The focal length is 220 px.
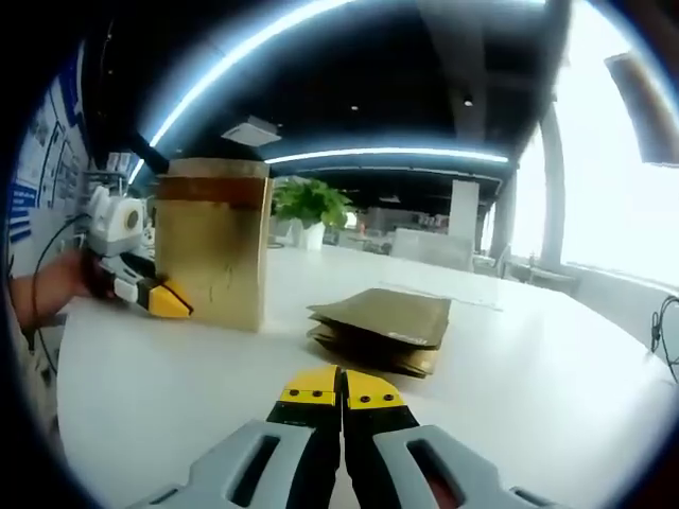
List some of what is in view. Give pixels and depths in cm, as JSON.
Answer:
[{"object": "box", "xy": [212, 249], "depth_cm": 18.6}]

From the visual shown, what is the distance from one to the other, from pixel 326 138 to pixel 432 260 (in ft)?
12.397

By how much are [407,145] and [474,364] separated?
4.314 meters

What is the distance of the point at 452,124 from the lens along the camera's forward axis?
2855 mm

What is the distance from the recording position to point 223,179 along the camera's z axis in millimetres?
175

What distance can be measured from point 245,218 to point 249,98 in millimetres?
3722

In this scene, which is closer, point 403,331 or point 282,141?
point 403,331

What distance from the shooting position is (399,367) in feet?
0.550

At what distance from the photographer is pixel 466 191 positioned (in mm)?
4904

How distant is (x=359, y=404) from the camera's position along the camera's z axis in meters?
0.076

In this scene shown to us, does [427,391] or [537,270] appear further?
[537,270]

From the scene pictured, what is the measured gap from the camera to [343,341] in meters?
0.193

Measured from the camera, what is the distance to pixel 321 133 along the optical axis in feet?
12.254

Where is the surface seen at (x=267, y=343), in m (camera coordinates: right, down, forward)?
(-0.076, 0.076, 0.193)

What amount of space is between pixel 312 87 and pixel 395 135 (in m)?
1.809

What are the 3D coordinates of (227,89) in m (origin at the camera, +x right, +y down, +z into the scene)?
(-1.793, -2.549, 2.239)

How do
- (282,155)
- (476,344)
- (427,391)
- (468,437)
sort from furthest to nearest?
(282,155), (476,344), (427,391), (468,437)

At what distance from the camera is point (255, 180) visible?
182mm
